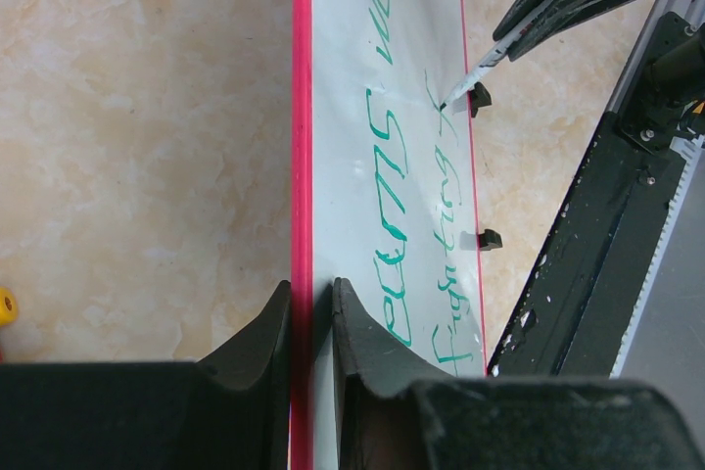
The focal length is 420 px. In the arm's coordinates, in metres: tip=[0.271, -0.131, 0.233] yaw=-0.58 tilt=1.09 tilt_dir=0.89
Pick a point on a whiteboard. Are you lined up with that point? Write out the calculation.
Whiteboard: at (392, 214)
Where the gripper would land if lowered vertically: (314, 289)
Error right in the picture ≈ 0.044 m
Error up in the picture ≈ 0.040 m
Picture right, in the arm's axes = (cos(yaw), sin(yaw)) = (cos(-0.58), sin(-0.58)) = (0.836, -0.548)
Picture up, in the arm's axes = (-sin(yaw), cos(yaw)) = (0.548, 0.836)
Move = error right × picture right + error up × picture up = 0.044 × (0.836, -0.548) + 0.040 × (0.548, 0.836) = (0.059, 0.009) m
Target = tip + move = (0.271, -0.131) + (0.059, 0.009) = (0.330, -0.122) m
Distance to move = √(0.059² + 0.009²) = 0.060 m
Lined up (within 0.02 m)? 0.060 ≥ 0.02, so no
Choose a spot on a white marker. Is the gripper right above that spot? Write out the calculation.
White marker: at (495, 54)
Where the gripper would land if lowered vertically: (314, 289)
Error right in the picture ≈ 0.134 m
Error up in the picture ≈ 0.162 m
Picture right, in the arm's axes = (cos(yaw), sin(yaw)) = (cos(-0.58), sin(-0.58)) = (0.836, -0.548)
Picture up, in the arm's axes = (-sin(yaw), cos(yaw)) = (0.548, 0.836)
Move = error right × picture right + error up × picture up = 0.134 × (0.836, -0.548) + 0.162 × (0.548, 0.836) = (0.201, 0.062) m
Target = tip + move = (0.271, -0.131) + (0.201, 0.062) = (0.472, -0.069) m
Distance to move = √(0.201² + 0.062²) = 0.210 m
Lined up (within 0.02 m)? 0.210 ≥ 0.02, so no
